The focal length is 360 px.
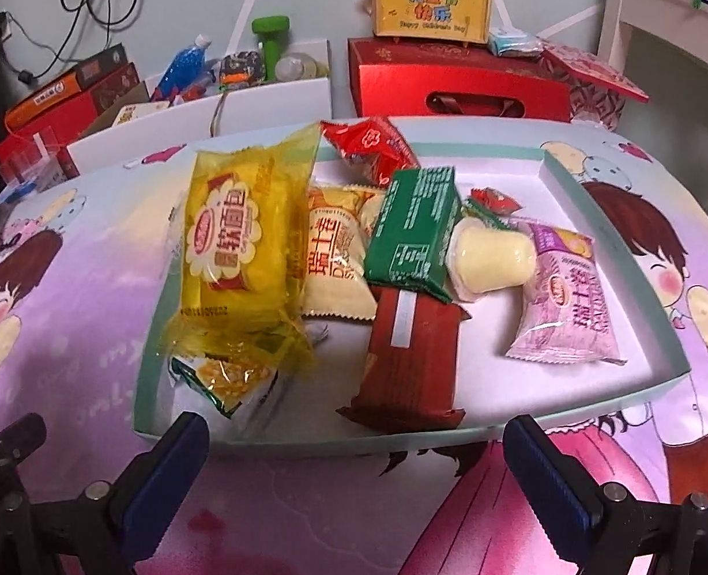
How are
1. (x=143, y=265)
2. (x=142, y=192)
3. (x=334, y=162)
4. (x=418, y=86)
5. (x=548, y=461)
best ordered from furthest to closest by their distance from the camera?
(x=418, y=86) > (x=142, y=192) > (x=334, y=162) > (x=143, y=265) > (x=548, y=461)

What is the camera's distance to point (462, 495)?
134 millimetres

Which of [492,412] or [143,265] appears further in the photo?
[143,265]

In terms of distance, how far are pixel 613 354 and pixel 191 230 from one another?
208 mm

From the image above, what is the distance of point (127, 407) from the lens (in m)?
0.17

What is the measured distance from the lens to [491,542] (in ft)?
0.38

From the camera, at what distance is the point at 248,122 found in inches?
16.10

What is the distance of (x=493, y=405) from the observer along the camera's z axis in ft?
0.52

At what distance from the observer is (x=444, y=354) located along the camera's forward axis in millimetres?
152

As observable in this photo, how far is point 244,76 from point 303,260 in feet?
1.82

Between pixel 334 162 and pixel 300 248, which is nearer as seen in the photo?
pixel 300 248

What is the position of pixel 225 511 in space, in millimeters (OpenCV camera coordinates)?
(-60, 102, 132)

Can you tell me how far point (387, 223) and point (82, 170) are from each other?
1.686 feet

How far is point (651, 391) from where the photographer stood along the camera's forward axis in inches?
5.14

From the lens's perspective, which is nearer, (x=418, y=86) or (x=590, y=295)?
(x=590, y=295)

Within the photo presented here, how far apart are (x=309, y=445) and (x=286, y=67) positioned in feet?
1.61

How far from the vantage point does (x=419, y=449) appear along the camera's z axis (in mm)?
144

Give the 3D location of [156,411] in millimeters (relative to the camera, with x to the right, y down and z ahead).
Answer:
(-102, 62, 154)

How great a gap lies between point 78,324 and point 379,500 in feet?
0.79

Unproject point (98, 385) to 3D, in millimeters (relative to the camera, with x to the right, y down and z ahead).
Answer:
(-161, 59, 175)

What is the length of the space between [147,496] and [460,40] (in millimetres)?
703

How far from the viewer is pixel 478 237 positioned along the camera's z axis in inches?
6.92

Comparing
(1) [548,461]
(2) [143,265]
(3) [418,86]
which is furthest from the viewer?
(3) [418,86]
